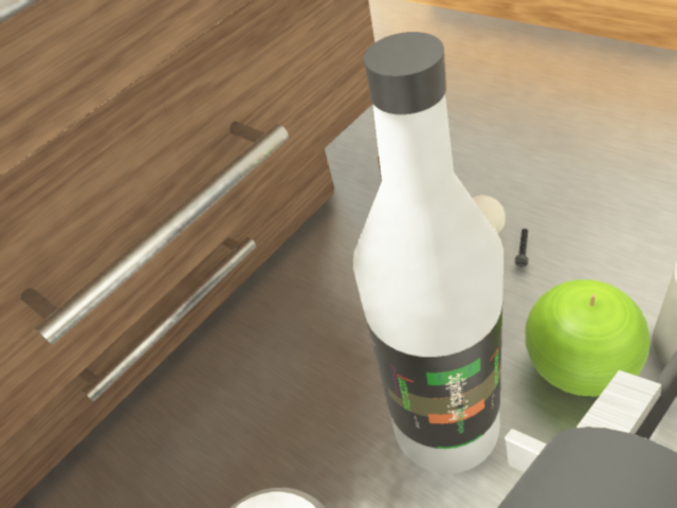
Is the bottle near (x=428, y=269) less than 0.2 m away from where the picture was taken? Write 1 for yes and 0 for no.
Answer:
0
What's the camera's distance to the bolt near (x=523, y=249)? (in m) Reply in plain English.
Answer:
It's 0.536 m away.
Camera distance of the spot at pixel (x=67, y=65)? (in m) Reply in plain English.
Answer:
Somewhere near 0.251 m.
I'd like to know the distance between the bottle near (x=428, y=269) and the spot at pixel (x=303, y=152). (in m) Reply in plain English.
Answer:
approx 0.180 m
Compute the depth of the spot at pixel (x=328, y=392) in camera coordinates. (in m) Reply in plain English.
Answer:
That's 0.488 m.
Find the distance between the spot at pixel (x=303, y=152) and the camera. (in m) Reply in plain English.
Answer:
I'd say 0.432 m.
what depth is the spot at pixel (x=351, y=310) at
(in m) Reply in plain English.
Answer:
About 0.537 m.
